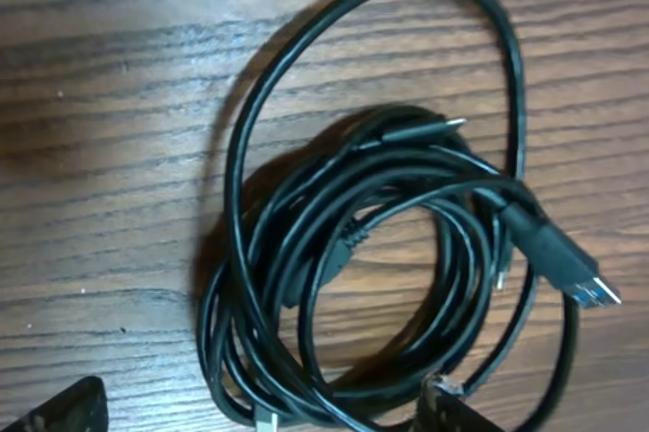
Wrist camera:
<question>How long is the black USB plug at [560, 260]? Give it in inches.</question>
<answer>~2 inches.</answer>
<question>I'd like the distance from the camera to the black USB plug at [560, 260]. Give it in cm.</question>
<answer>~15 centimeters.</answer>
